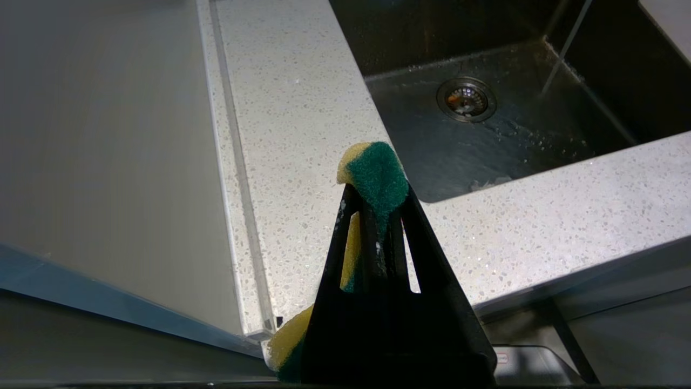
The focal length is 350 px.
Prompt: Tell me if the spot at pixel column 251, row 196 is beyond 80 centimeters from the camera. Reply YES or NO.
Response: NO.

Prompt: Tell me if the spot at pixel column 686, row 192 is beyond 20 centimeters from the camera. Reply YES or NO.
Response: YES.

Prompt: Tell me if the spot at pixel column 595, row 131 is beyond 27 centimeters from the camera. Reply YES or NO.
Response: YES.

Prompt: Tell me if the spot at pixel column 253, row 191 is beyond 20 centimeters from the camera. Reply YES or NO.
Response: YES.

